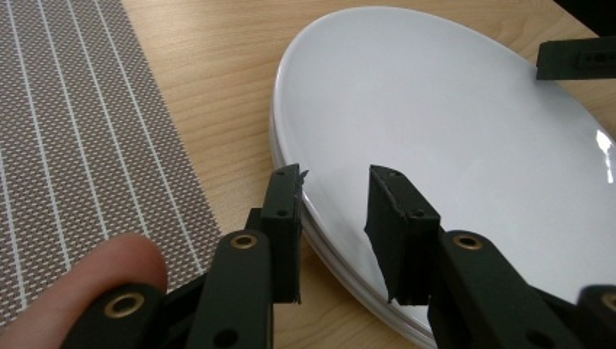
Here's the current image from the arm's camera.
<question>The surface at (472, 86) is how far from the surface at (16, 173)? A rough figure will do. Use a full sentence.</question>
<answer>The direct distance between the surface at (16, 173) and the surface at (472, 86) works out to 25 cm.</answer>
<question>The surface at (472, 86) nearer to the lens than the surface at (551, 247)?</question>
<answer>no</answer>
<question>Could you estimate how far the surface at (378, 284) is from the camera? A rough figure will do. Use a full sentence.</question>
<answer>Looking through the camera, the surface at (378, 284) is about 9 cm away.</answer>
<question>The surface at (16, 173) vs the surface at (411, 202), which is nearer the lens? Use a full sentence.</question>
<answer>Comparing how far the surface at (16, 173) and the surface at (411, 202) are from the camera, the nearer is the surface at (411, 202).</answer>
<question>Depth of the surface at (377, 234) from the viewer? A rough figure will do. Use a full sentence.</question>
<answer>The distance from the camera to the surface at (377, 234) comes out to 9 cm.</answer>
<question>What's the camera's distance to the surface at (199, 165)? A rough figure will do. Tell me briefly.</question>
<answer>The depth of the surface at (199, 165) is 14 cm.</answer>
